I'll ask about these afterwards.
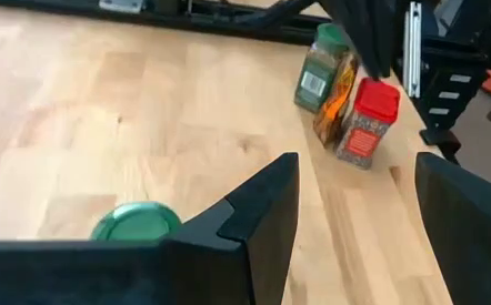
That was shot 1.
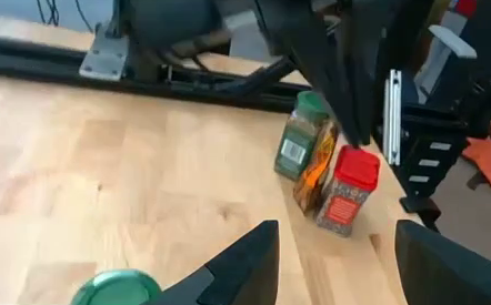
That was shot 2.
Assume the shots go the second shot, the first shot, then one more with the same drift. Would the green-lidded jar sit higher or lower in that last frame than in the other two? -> Higher
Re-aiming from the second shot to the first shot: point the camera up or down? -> Down
